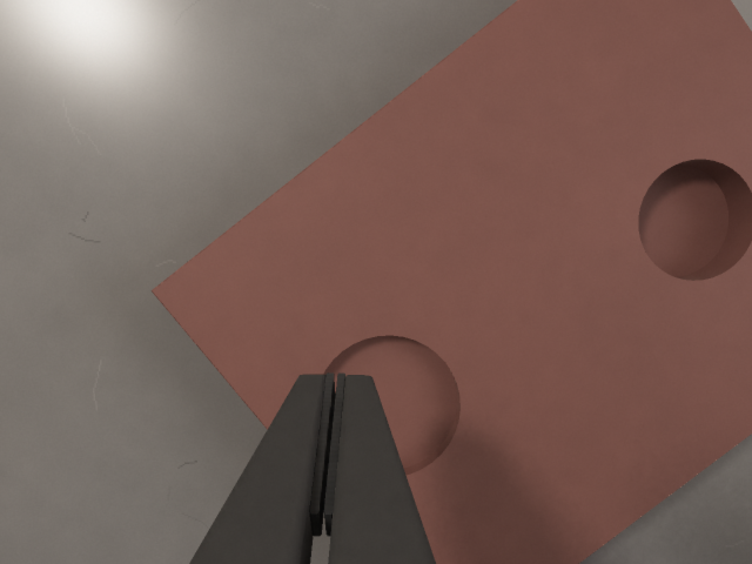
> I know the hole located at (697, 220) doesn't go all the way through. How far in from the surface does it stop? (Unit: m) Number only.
0.014
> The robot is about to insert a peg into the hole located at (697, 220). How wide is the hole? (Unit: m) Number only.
0.042
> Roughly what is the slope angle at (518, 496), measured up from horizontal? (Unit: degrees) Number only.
0
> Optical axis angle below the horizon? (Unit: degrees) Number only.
84
